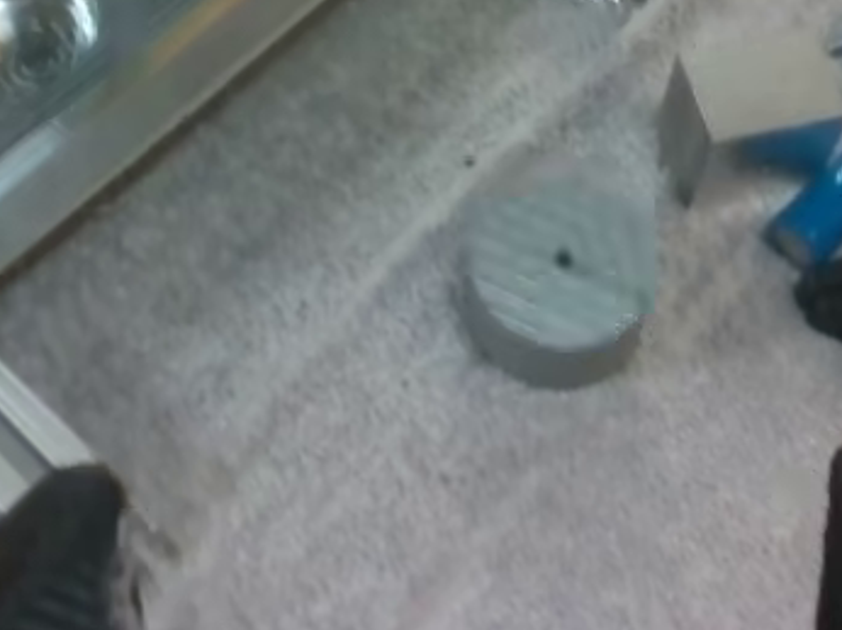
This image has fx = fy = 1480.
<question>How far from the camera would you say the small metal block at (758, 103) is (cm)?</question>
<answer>Approximately 40 centimeters</answer>
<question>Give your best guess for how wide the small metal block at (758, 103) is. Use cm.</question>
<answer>Approximately 3 centimeters</answer>
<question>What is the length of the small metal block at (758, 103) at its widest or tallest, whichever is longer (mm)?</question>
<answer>Approximately 52 millimeters</answer>
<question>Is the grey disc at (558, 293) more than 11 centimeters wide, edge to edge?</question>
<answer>No</answer>
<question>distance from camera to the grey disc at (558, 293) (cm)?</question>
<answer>Approximately 38 centimeters</answer>
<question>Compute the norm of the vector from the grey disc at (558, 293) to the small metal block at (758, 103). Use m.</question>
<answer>Approximately 0.08 meters</answer>
